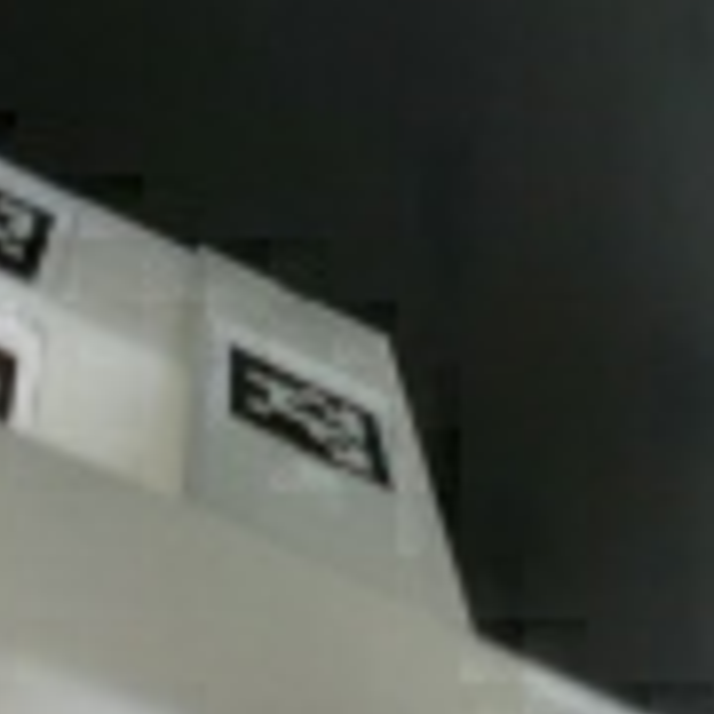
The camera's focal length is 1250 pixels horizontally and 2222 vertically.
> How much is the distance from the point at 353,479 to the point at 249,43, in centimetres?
5.5 centimetres
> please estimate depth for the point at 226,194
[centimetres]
18.6 centimetres
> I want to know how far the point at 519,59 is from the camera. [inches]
7.4 inches
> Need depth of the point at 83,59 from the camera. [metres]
0.182 metres
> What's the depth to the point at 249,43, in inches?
7.2 inches
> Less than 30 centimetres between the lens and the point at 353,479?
yes
